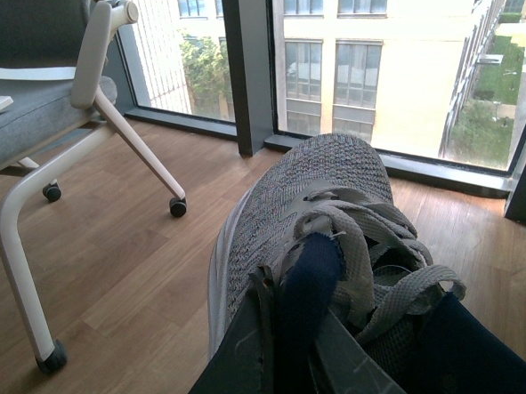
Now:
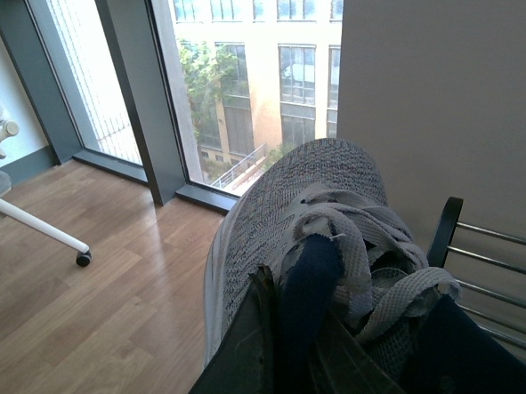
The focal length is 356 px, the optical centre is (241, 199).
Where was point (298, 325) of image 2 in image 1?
on the gripper
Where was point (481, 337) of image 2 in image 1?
on the gripper
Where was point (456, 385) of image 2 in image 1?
on the gripper
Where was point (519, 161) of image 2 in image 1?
out of view
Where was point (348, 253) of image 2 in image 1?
on the gripper
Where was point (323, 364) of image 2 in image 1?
on the gripper
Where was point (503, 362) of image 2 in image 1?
on the gripper
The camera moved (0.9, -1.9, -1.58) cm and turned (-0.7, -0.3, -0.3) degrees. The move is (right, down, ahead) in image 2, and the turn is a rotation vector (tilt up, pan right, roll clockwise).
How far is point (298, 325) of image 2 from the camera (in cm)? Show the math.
Match in image 1: it moves with the camera, so can't triangulate
Depth ~ 7.2 cm
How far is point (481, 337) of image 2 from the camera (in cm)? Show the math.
Match in image 1: it moves with the camera, so can't triangulate
Depth ~ 8.2 cm
